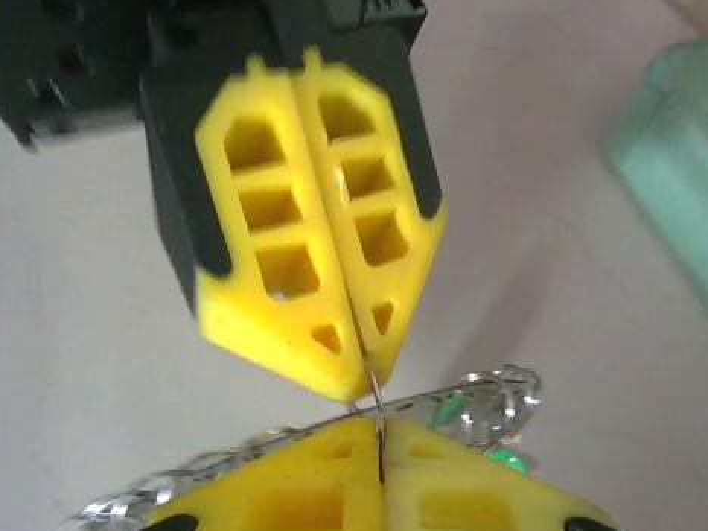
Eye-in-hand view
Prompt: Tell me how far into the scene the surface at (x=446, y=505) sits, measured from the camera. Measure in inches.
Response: about 2.9 in

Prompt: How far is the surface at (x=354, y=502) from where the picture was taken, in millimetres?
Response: about 68 mm

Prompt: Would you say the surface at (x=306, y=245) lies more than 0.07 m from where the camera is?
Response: yes

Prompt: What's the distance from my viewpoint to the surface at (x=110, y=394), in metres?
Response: about 0.323 m

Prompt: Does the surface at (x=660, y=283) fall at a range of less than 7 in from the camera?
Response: no

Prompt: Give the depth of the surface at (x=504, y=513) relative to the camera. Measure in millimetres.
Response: about 71 mm

